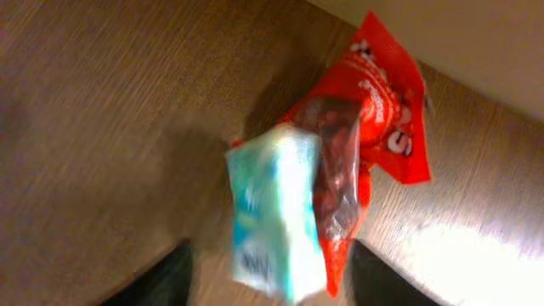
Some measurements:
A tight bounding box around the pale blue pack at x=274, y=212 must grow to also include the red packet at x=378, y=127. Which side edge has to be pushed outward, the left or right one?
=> right
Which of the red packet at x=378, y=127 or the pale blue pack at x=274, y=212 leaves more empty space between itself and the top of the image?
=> the pale blue pack
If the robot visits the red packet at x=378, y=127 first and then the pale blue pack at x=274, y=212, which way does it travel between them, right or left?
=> left
